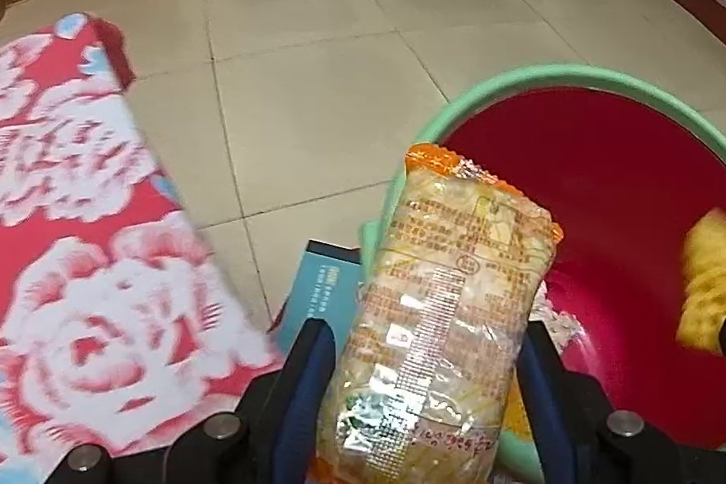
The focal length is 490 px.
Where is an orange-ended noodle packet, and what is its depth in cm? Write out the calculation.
Pixel: (436, 342)
Opposite edges: (354, 328), (515, 363)
Span in the image = sqrt((515 - 354)^2 + (363 - 328)^2) = 165 px
Physical span: about 3.8 cm
Depth = focal length * physical span / span in the image = 490 * 3.8 / 165 = 11.3 cm
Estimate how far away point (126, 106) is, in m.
0.211
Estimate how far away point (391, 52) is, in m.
1.214
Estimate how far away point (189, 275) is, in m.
0.162
